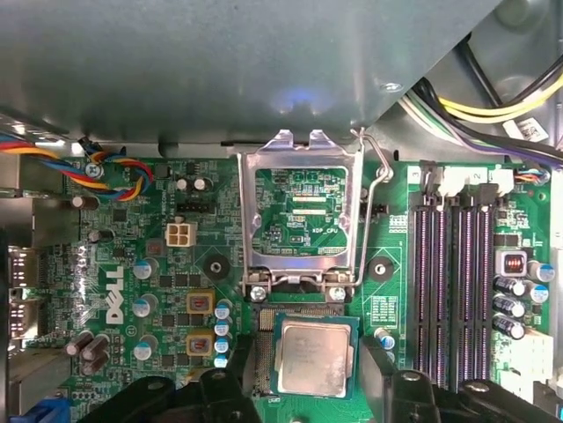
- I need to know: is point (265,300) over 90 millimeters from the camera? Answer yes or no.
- yes
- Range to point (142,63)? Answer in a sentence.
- That's 78 millimeters.
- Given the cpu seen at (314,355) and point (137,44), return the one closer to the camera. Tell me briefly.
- Going with point (137,44).
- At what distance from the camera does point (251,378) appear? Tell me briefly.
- Maybe 137 millimeters.
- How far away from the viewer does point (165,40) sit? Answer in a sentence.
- It's roughly 67 millimeters from the lens.
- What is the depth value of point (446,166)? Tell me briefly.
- Looks like 153 millimeters.
